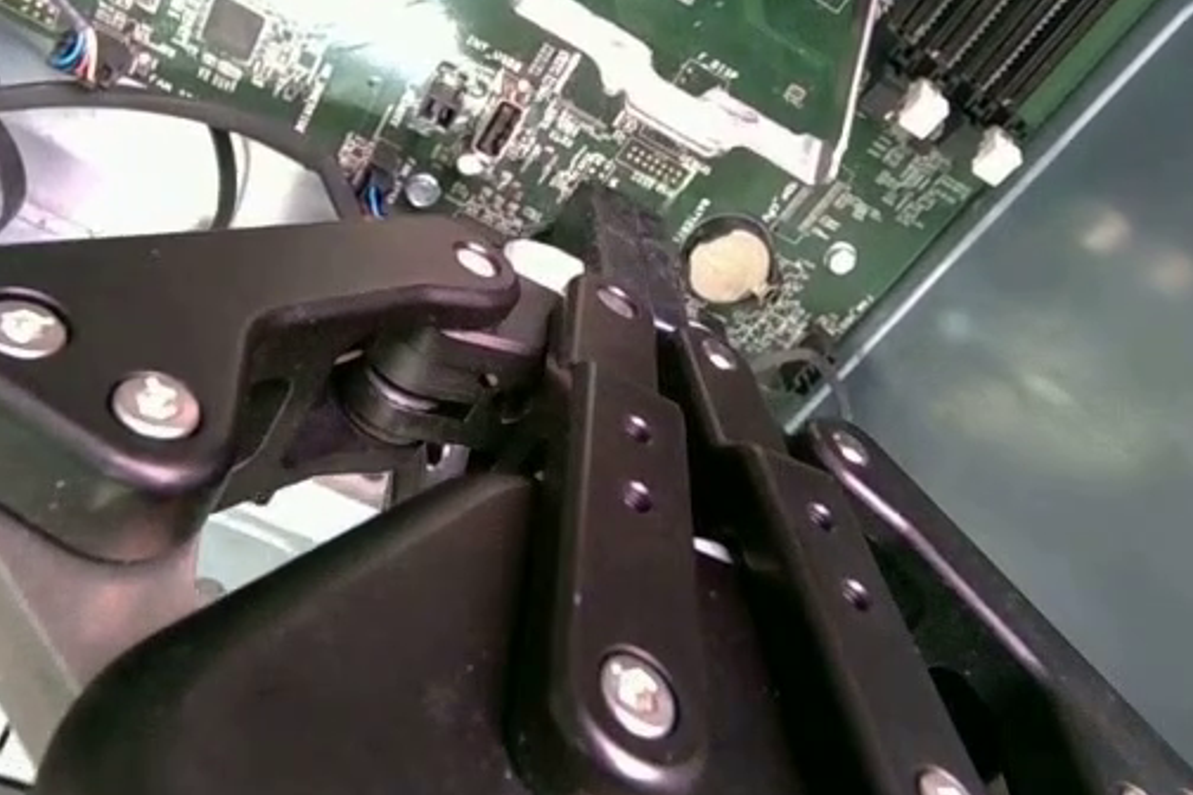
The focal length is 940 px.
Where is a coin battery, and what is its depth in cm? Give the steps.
Position in the image: (730, 259)
Opposite edges: (713, 219), (743, 302)
Size in the image = √((743 - 713)² + (302 - 219)²) = 88 px
True size ≈ 2.2 cm
Distance = focal length · true size / size in the image = 940 · 2.2 / 88 = 23.5 cm
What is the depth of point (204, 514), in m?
0.075
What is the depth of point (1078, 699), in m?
0.095
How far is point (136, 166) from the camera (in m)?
0.233
